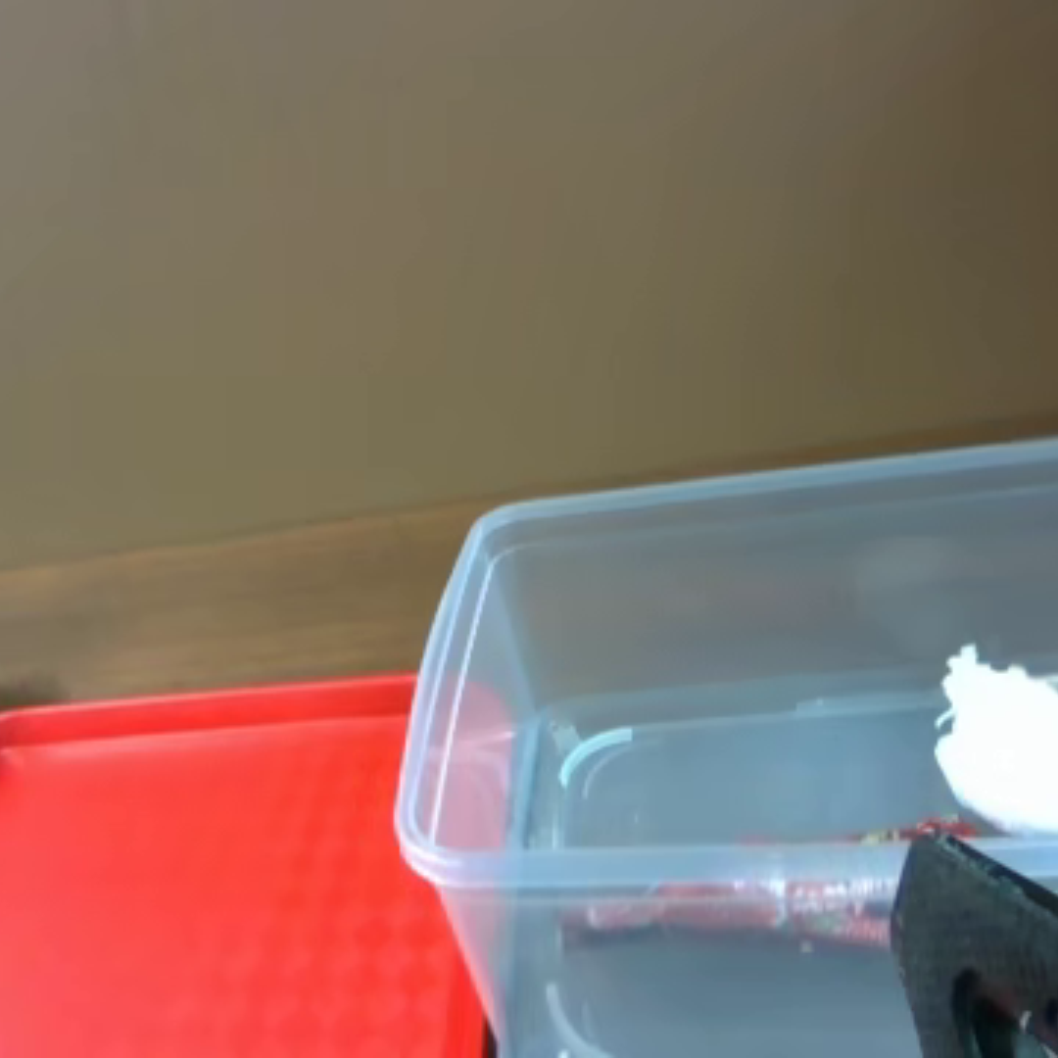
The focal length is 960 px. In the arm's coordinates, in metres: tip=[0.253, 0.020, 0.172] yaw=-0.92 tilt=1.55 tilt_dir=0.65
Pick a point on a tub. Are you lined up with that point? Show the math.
Tub: pixel (477, 677)
Going straight down, the gripper lands: below the picture
Error right in the picture ≈ -0.009 m
Error up in the picture ≈ 0.181 m
Picture right, in the arm's axes = (cos(yaw), sin(yaw)) = (cos(-0.92), sin(-0.92)) = (0.606, -0.796)
Picture up, in the arm's axes = (-sin(yaw), cos(yaw)) = (0.796, 0.606)
Move = error right · picture right + error up · picture up = -0.009 · (0.606, -0.796) + 0.181 · (0.796, 0.606) = (0.139, 0.117) m
Target = tip + move = (0.253, 0.020) + (0.139, 0.117) = (0.392, 0.137) m
Length of the move = √(0.139² + 0.117²) = 0.182 m
Lined up (within 0.02 m)? 0.182 ≥ 0.02, so no
